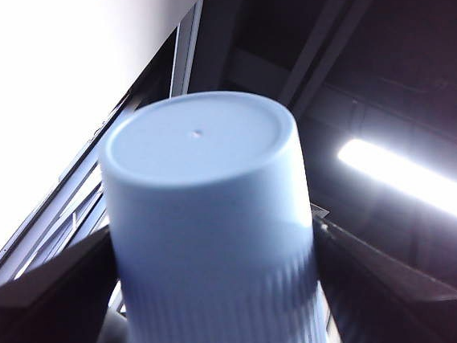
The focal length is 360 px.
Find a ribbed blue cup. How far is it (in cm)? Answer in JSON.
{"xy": [206, 183], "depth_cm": 8.8}
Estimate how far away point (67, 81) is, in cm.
96.6
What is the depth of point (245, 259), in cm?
9.3
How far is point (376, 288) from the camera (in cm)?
8.8
